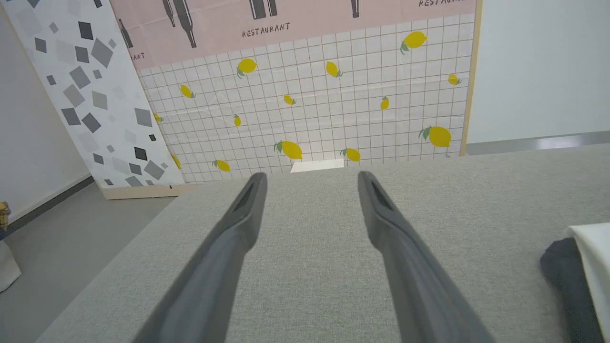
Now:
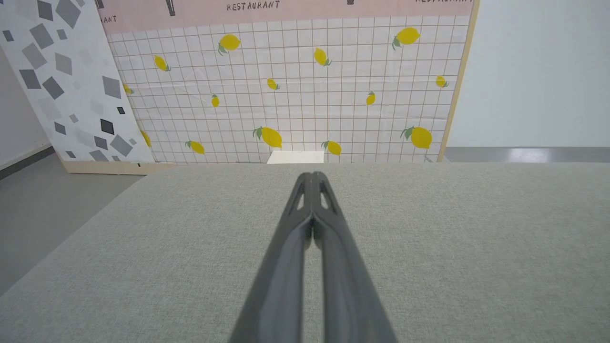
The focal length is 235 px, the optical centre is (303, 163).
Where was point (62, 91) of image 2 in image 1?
[99, 125]
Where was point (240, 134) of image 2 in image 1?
[262, 150]
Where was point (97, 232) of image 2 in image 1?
[149, 242]
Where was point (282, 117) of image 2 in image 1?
[300, 130]
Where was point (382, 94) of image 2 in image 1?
[396, 97]
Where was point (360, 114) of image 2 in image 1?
[375, 119]
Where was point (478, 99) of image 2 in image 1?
[495, 92]
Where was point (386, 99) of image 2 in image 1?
[400, 102]
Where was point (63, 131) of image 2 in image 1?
[101, 161]
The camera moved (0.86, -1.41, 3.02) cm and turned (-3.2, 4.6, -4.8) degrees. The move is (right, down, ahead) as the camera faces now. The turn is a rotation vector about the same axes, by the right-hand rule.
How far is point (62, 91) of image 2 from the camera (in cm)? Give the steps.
In image 1: (99, 125)
Lens distortion: too large to triangulate
Depth by eye ≈ 97.8 cm
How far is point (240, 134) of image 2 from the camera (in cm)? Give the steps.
In image 1: (262, 150)
Lens distortion: small
Corrected for the turn = (262, 150) rotated by (3.2, -4.6, 4.8) degrees = (244, 132)
Parallax in x = 244 - 240 = 4 px, too small to triangulate
Depth by eye ≈ 100.2 cm
